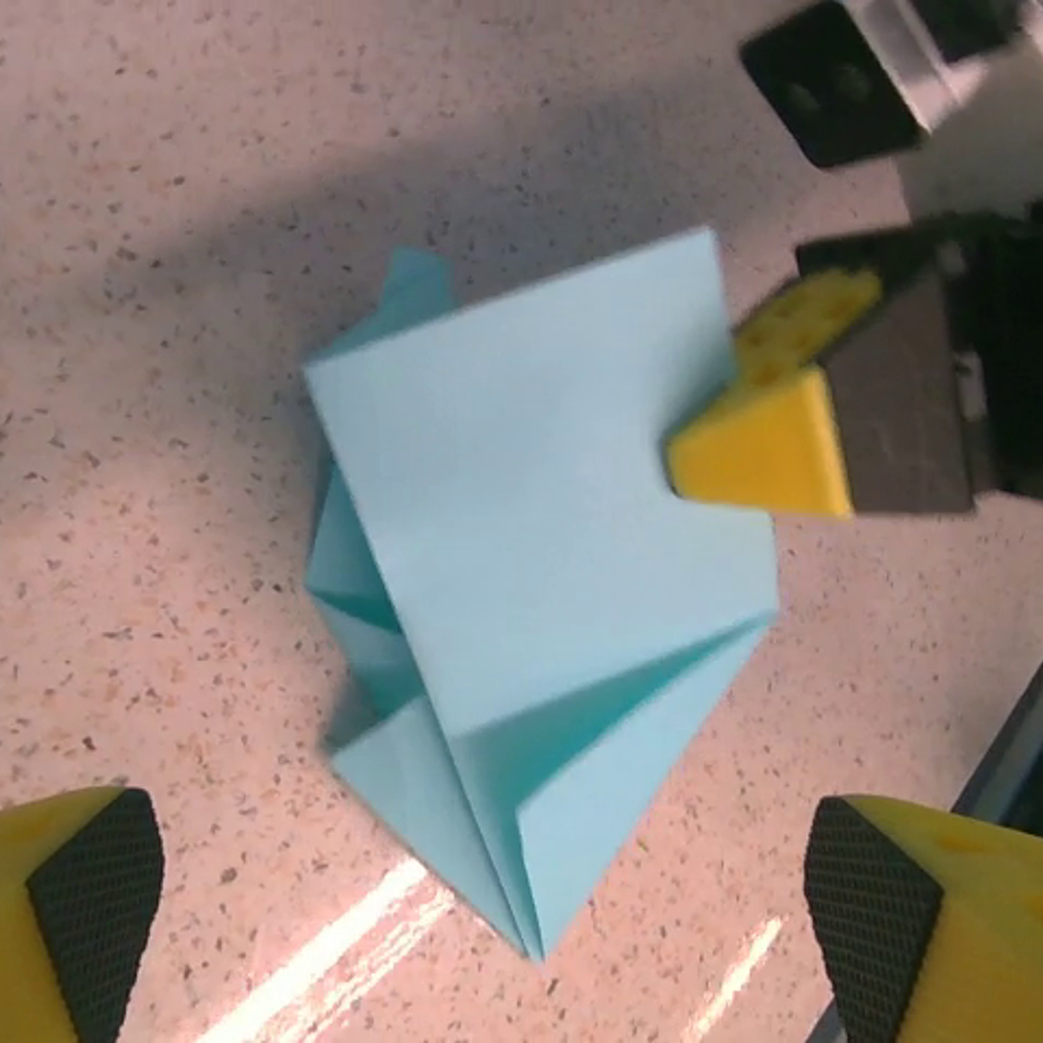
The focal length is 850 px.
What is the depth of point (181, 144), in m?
0.235
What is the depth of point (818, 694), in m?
0.350
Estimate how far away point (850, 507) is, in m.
0.183
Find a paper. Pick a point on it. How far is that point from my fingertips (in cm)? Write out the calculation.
Where the fingertips would meet: at (482, 831), depth ≈ 9.3 cm
Paper: at (542, 618), depth ≈ 19.7 cm
Forward = object depth - fingertip depth = 19.7 - 9.3 = 10.4 cm
Right of the fingertips ≈ 1.5 cm
Down from the fingertips ≈ -1.2 cm
Distance = sqrt(forward^2 + right^2 + down^2) = sqrt(10.4^2 + 1.5^2 + (-1.2)^2) = 10.6 cm
